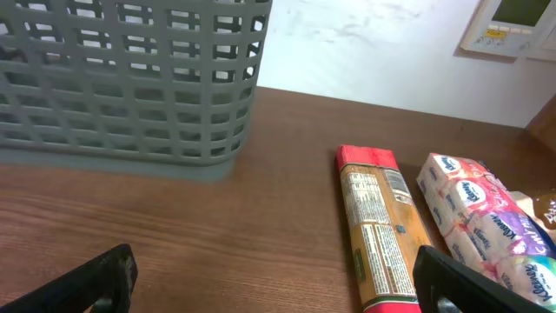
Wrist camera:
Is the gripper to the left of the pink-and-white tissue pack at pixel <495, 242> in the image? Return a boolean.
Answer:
true
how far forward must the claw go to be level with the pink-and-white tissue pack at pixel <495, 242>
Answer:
136 mm
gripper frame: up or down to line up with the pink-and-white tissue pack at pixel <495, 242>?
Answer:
down
